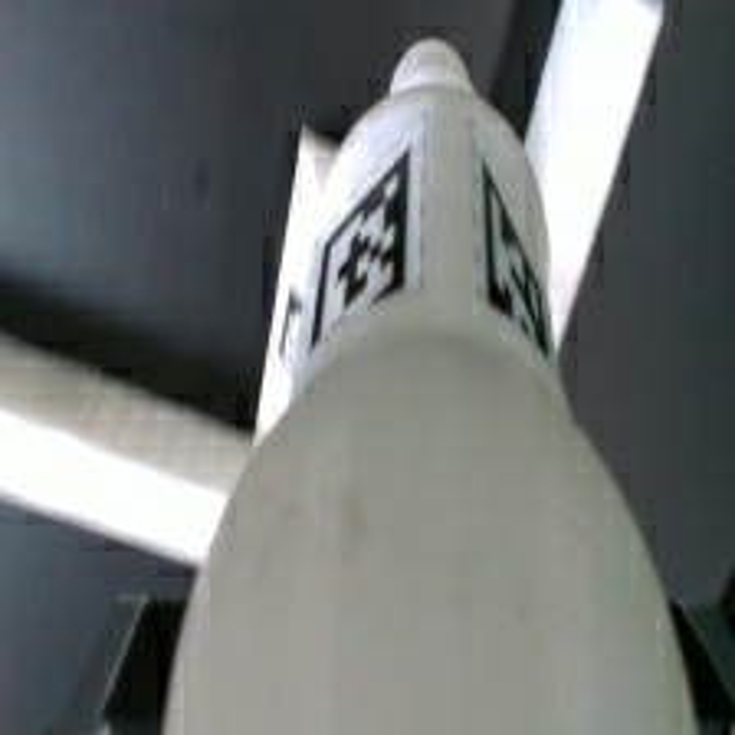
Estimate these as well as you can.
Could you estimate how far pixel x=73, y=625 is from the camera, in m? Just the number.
0.258
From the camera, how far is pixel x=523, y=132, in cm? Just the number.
20.9
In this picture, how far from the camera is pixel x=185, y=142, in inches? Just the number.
7.9
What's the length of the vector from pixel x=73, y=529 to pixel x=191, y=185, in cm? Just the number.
11.5
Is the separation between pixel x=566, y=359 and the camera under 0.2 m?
Nope
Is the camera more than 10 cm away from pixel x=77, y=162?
Yep
